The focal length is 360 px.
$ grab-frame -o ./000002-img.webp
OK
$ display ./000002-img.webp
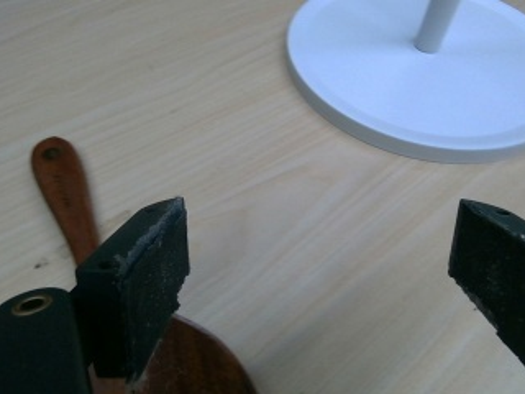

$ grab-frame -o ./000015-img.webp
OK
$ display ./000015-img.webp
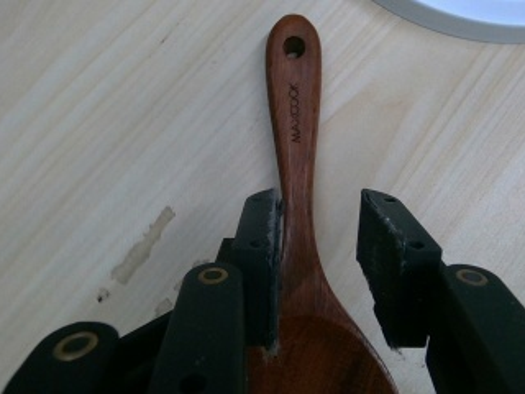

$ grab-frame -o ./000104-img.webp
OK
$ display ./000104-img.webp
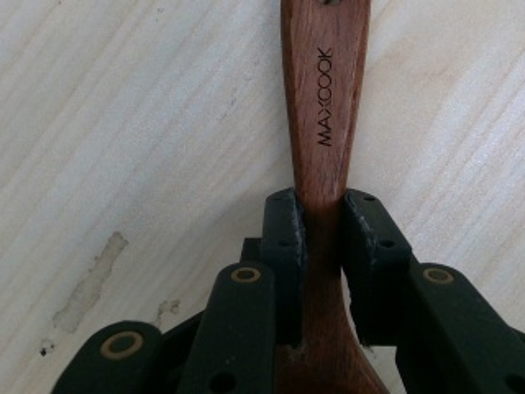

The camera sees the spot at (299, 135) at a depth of 3.3 in.
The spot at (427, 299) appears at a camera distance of 2.4 in.
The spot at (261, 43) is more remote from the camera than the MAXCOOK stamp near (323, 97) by 0.9 in.
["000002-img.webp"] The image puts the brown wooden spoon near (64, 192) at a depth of 7.6 in.
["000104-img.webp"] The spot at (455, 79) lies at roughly 4.0 in from the camera.
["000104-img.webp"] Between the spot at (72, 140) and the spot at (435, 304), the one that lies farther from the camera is the spot at (72, 140).
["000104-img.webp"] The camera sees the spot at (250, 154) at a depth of 4.3 in.
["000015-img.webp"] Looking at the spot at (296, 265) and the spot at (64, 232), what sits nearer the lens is the spot at (296, 265).
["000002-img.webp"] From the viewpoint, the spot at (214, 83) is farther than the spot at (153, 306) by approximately 7.0 in.
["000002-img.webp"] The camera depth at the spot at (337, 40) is 10.4 in.
